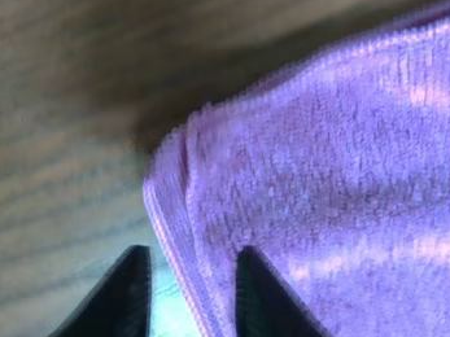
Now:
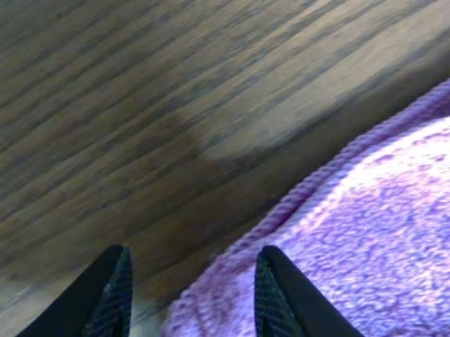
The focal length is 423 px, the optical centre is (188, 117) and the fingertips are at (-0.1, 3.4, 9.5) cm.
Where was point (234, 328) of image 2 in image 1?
[208, 166]
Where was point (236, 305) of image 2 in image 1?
[212, 151]
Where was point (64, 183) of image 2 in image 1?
[99, 46]
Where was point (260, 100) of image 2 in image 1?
[257, 10]
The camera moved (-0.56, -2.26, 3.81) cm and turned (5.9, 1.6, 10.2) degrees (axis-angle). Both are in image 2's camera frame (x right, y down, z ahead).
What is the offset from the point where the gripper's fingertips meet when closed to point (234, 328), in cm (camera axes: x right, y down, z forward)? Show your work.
Same point in image 1: (208, 166)
Lens distortion: small
Corrected for the turn = (208, 166) rotated by (-5.9, -1.6, -10.2) degrees = (209, 207)
Disparity in y = 207 - 328 = -121 px
Pixels from centre = 207 - 117 = 90 px
Depth = (focal length · move down - pixels from centre · move ahead) / disparity = (423 · (-2.26) - 90 · 3.81) / (-121) = (-955.98 - 342.9) / (-121) = -1298.88 / (-121) = 10.7 cm
Right of the camera = (x - centre x) · depth / focal length = (234 - 188) · 10.7 / 423 = 1.2 cm
Down from the camera = (y - centre y) · depth / focal length = (328 - 117) · 10.7 / 423 = 5.3 cm
From the fingertips = (right, down, depth) - fingertips = (1.2, 5.3, 10.7) - (-0.1, 3.4, 9.5) = (1.3, 1.9, 1.2) cm
Between the fingers? no
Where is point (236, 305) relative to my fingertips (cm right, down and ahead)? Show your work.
Same point in image 1: (212, 151)
Lens distortion: small
Corrected for the turn = (212, 151) rotated by (-5.9, -1.6, -10.2) degrees = (210, 191)
Disparity in y = 191 - 305 = -114 px
Pixels from centre = 191 - 117 = 74 px
Depth = (focal length · move down - pixels from centre · move ahead) / disparity = (423 · (-2.26) - 74 · 3.81) / (-114) = (-955.98 - 281.94) / (-114) = -1237.92 / (-114) = 10.9 cm
Right of the camera = (x - centre x) · depth / focal length = (236 - 188) · 10.9 / 423 = 1.2 cm
Down from the camera = (y - centre y) · depth / focal length = (305 - 117) · 10.9 / 423 = 4.8 cm
From the fingertips = (right, down, depth) - fingertips = (1.2, 4.8, 10.9) - (-0.1, 3.4, 9.5) = (1.3, 1.4, 1.4) cm
Between the fingers? no
